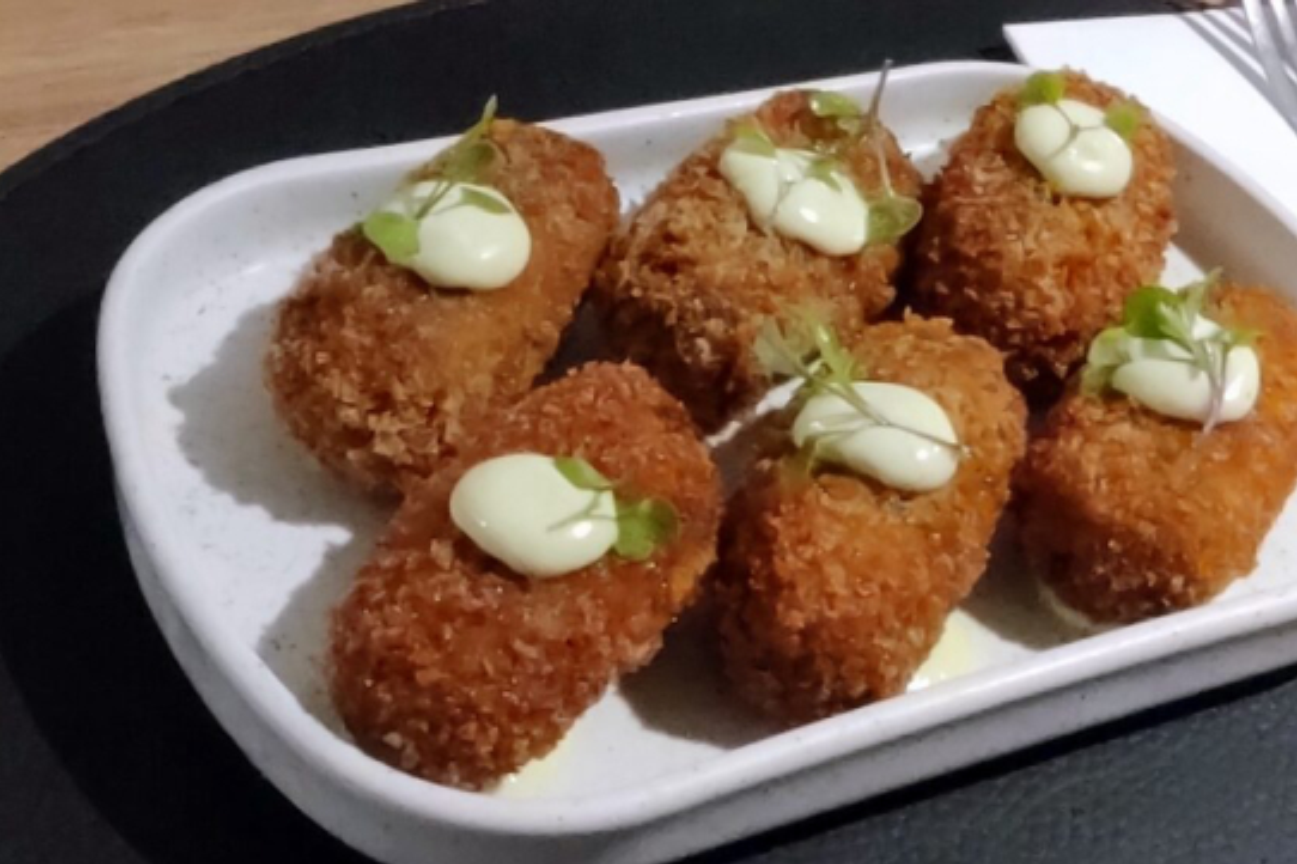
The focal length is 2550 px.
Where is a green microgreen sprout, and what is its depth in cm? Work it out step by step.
Pixel: (824, 367)
Opposite edges: (762, 326), (965, 453)
Size in pixels = sqrt((965 - 762)^2 + (453 - 326)^2) = 239 px
Real size: about 3.9 cm
Depth = focal length * real size / size in pixels = 2550 * 3.9 / 239 = 41.6 cm
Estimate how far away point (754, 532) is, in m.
0.406
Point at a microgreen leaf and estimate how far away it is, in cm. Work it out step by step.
Pixel: (1171, 329)
Opposite edges: (1090, 345), (1257, 336)
Size in pixels = sqrt((1257 - 1090)^2 + (345 - 336)^2) = 167 px
Real size: about 2.9 cm
Depth = focal length * real size / size in pixels = 2550 * 2.9 / 167 = 44.3 cm
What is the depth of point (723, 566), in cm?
41.0
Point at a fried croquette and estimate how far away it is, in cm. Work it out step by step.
Pixel: (503, 628)
Opposite edges: (374, 752), (680, 408)
Size in pixels = sqrt((680 - 374)^2 + (752 - 408)^2) = 460 px
Real size: about 6.9 cm
Depth = focal length * real size / size in pixels = 2550 * 6.9 / 460 = 38.2 cm
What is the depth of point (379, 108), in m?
0.517
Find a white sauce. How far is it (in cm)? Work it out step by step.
Pixel: (884, 441)
Opposite edges: (798, 415), (958, 453)
Size in pixels = sqrt((958 - 798)^2 + (453 - 415)^2) = 164 px
Real size: about 2.6 cm
Depth = focal length * real size / size in pixels = 2550 * 2.6 / 164 = 40.4 cm
